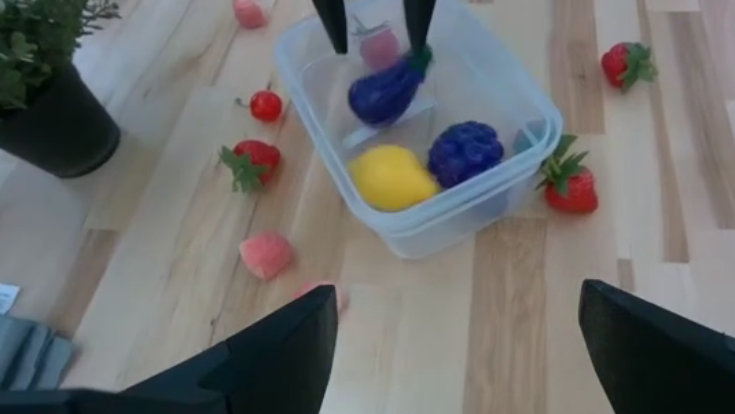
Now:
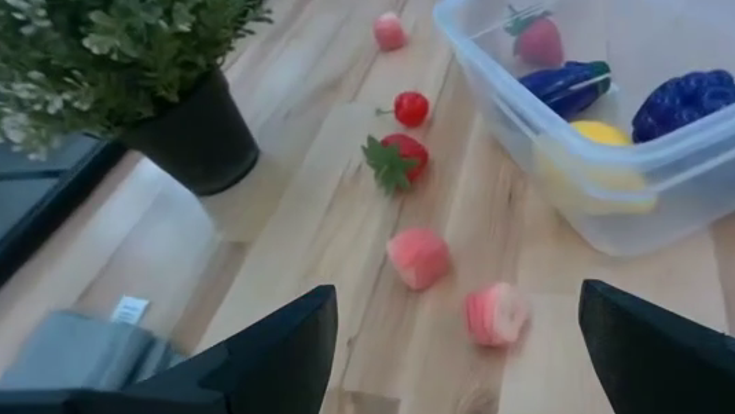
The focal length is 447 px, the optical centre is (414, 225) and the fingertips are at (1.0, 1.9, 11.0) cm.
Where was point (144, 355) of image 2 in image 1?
[26, 342]
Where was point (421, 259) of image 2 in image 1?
[266, 259]
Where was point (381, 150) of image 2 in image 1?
[234, 158]
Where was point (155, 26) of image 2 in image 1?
out of view
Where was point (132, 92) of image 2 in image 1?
out of view
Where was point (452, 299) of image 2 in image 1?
[295, 286]
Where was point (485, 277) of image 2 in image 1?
[321, 267]
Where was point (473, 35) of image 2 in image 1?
[305, 65]
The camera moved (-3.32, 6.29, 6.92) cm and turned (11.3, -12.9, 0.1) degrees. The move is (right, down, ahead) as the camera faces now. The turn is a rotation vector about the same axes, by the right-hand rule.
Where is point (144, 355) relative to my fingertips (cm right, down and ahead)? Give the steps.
Match in image 1: (26, 342)
Lens distortion: small
Corrected for the turn = (26, 342) rotated by (-11.3, 12.9, -0.1) degrees = (157, 417)
Parallax in y = 417 − 355 = 62 px
Pixels from centre = 417 − 225 = 192 px
Depth = (focal length × move down − pixels from centre × move ahead) / parallax = (447 × 6.29 − 192 × 6.92) / 62 = (2811.63 − 1328.64) / 62 = 1482.99 / 62 = 23.9 cm
Right of the camera ≈ -14.6 cm
Down from the camera ≈ 7.1 cm
Offset = (right, down, depth) − fingertips = (-14.6, 7.1, 23.9) − (1.0, 1.9, 11.0) = (-15.6, 5.2, 12.9) cm
Is that point where the fingertips would close? no
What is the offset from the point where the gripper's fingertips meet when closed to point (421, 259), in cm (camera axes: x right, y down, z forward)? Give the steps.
Match in image 1: (266, 259)
Lens distortion: small
Corrected for the turn = (266, 259) rotated by (-11.3, 12.9, -0.1) degrees = (369, 347)
Parallax in y = 347 − 259 = 88 px
Pixels from centre = 347 − 225 = 122 px
Depth = (focal length × move down − pixels from centre × move ahead) / parallax = (447 × 6.29 − 122 × 6.92) / 88 = (2811.63 − 844.24) / 88 = 1967.39 / 88 = 22.4 cm
Right of the camera = (x − centre x) × depth / focal length = (421 − 414) × 22.4 / 447 = 0.4 cm
Down from the camera = (y − centre y) × depth / focal length = (259 − 225) × 22.4 / 447 = 1.7 cm
Offset = (right, down, depth) − fingertips = (0.4, 1.7, 22.4) − (1.0, 1.9, 11.0) = (-0.6, -0.2, 11.4) cm
Is that point where the fingertips would close? no
